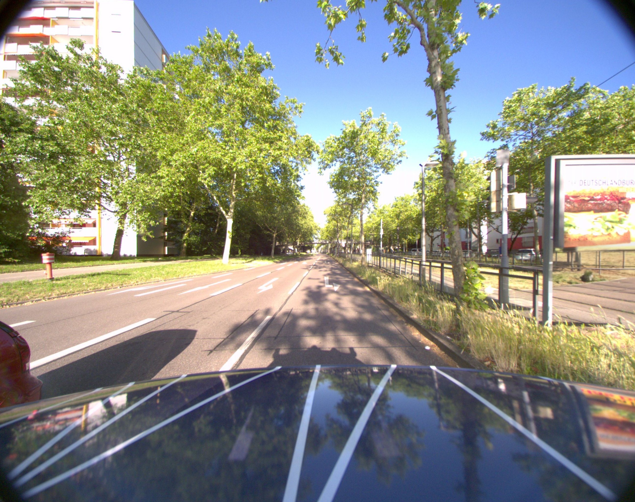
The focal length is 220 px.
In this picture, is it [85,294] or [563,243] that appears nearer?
[563,243]

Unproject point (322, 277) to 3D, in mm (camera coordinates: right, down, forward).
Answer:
(227, 1506, 14129)

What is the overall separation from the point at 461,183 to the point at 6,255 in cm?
2374

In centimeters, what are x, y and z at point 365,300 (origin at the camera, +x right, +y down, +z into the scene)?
(155, 154, 738)

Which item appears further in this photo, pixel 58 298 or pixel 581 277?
pixel 58 298

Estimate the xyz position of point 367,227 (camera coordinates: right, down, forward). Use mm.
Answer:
(14374, -7692, 65977)

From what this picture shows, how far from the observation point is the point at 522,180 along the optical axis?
2025 centimetres

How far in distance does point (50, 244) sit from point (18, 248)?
11.4 ft

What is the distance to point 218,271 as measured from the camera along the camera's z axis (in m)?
18.1

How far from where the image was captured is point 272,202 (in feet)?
87.8

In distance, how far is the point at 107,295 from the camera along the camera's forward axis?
963 cm

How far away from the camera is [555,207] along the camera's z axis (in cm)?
323

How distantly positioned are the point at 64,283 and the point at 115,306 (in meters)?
5.23

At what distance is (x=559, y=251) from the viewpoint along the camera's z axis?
126 inches

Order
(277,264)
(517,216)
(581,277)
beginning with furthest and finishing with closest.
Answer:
(277,264)
(517,216)
(581,277)

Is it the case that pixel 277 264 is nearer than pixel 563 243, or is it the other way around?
pixel 563 243

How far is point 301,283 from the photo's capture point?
11.9 meters

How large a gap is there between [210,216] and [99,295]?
31.9 meters

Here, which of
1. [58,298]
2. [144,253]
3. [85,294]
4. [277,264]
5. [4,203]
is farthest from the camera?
[144,253]

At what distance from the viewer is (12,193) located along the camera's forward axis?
13.9 meters

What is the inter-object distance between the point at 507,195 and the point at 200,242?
38657 mm

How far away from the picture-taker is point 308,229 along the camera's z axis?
2217 inches

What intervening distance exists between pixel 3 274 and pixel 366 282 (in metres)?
19.1
